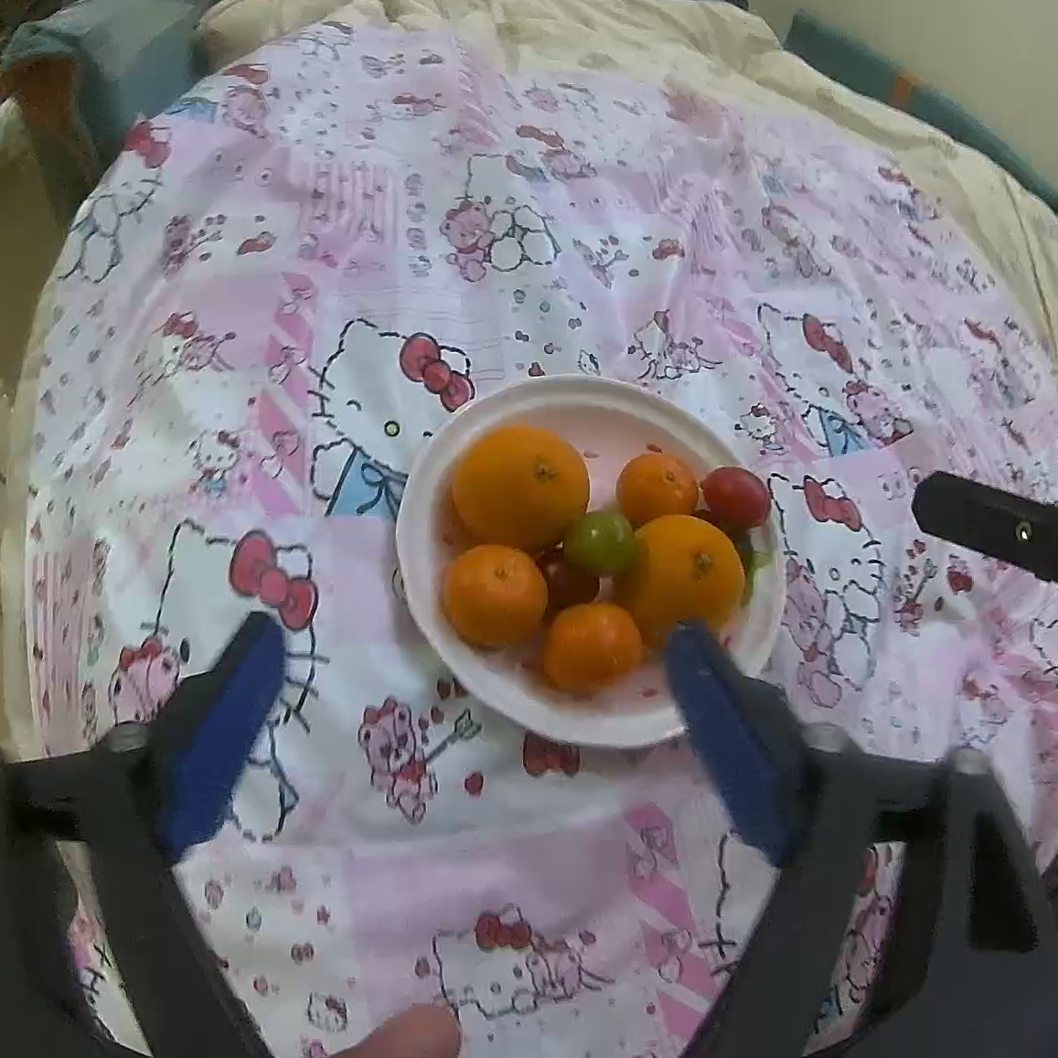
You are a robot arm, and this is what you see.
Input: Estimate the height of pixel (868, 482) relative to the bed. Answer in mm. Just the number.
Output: 22
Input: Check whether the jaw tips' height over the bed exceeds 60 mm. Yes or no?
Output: yes
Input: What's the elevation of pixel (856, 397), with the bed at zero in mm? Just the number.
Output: 21
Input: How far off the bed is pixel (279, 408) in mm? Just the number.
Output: 0
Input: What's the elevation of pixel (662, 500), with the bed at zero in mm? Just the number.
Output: 21
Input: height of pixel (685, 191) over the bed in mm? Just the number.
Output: 24
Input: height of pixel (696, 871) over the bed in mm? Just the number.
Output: 0
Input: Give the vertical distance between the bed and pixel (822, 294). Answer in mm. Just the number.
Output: 30
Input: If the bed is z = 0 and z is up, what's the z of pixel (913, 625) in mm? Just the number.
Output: 15
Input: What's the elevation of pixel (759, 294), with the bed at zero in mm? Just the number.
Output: 17
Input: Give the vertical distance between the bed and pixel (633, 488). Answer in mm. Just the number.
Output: 15
